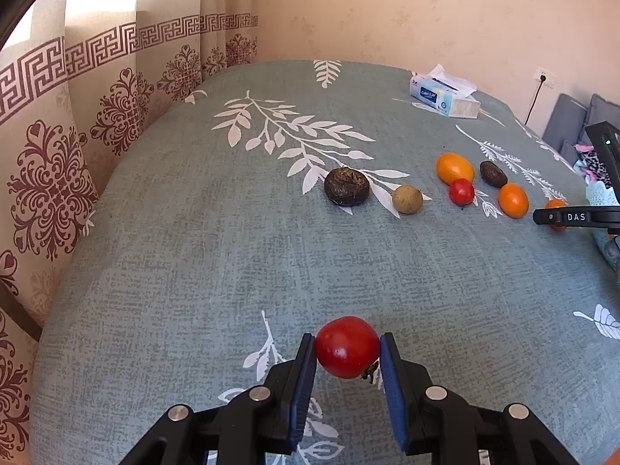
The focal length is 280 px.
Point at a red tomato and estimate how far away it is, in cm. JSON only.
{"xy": [347, 347], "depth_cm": 11.2}
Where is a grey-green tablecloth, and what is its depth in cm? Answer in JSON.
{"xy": [216, 253], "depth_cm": 18.3}
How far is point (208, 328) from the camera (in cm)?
15.0
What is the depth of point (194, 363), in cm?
13.5
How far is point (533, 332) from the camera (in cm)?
17.9
